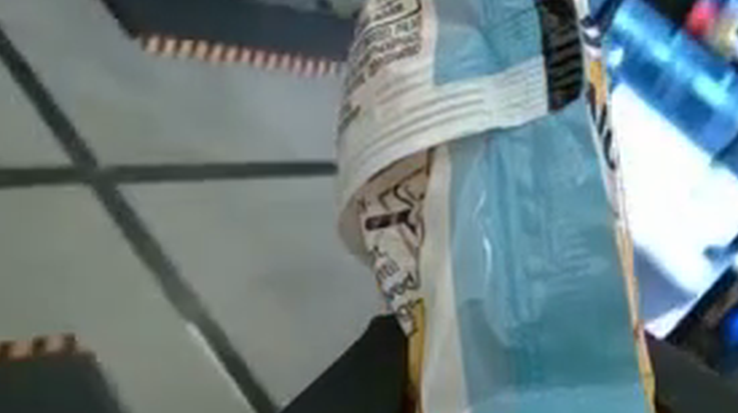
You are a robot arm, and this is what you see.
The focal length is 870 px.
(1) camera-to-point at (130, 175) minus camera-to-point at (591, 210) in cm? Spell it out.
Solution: two hundred eight centimetres
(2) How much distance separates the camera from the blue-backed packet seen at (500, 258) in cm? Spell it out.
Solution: eight centimetres
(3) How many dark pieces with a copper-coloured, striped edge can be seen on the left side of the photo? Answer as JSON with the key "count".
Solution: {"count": 2}
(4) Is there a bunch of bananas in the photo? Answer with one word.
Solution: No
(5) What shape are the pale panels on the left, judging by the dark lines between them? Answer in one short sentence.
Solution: They look four-sided, like square or rectangular tiles.
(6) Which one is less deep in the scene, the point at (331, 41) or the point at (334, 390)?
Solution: the point at (334, 390)
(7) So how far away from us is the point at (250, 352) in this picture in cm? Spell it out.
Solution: one hundred eighty-seven centimetres
